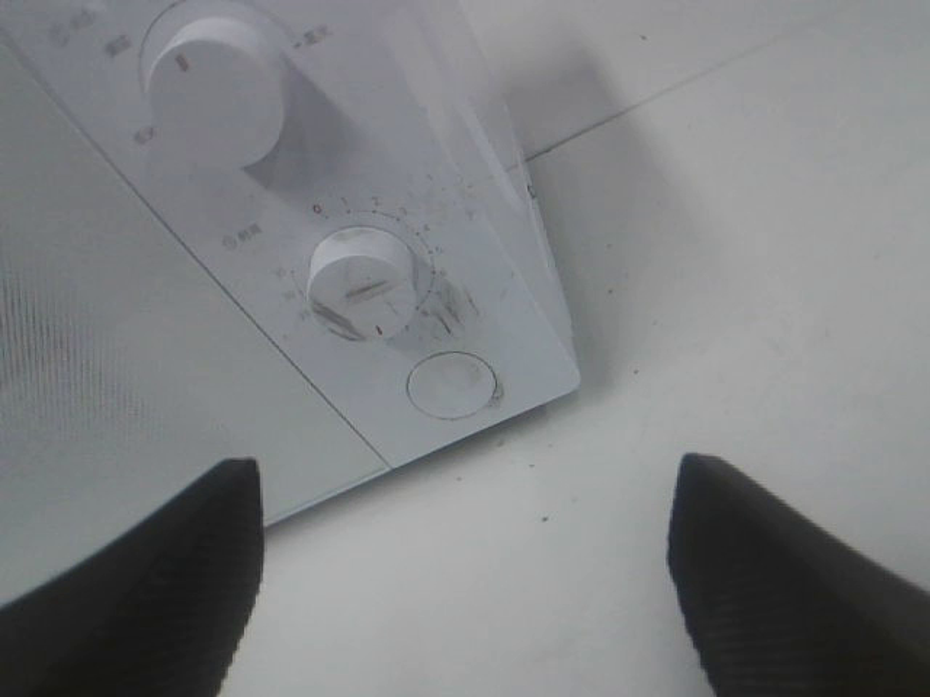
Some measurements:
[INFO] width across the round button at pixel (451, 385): 3 cm.
